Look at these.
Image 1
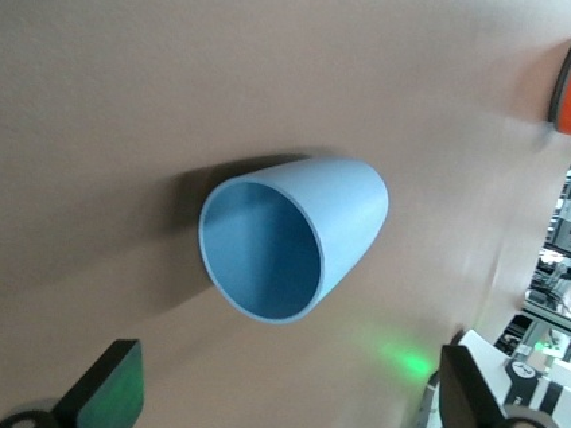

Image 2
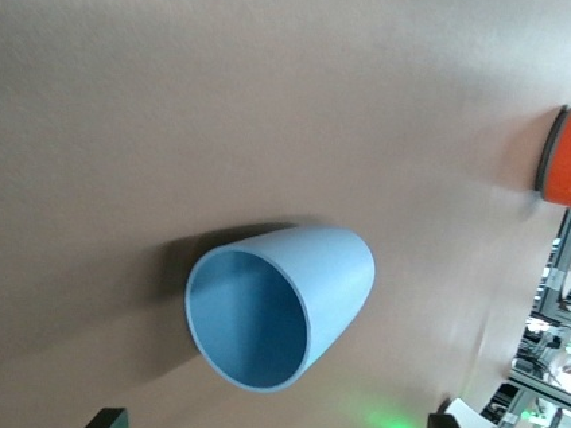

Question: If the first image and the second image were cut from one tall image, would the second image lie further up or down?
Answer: up

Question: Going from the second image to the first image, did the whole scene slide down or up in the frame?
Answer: up

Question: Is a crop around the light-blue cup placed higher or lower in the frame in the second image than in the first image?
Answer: lower

